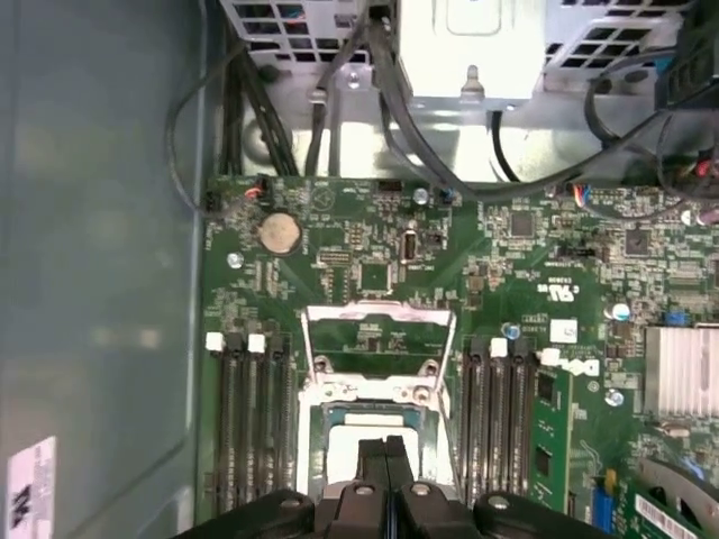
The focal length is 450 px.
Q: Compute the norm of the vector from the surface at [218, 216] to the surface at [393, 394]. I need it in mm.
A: 122mm
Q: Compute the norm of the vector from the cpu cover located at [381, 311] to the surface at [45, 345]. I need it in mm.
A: 141mm
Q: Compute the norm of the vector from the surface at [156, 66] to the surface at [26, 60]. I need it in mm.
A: 80mm
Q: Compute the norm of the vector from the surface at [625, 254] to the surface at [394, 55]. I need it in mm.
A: 155mm
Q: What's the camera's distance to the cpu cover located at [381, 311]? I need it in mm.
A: 223mm
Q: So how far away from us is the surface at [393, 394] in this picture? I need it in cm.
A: 22cm
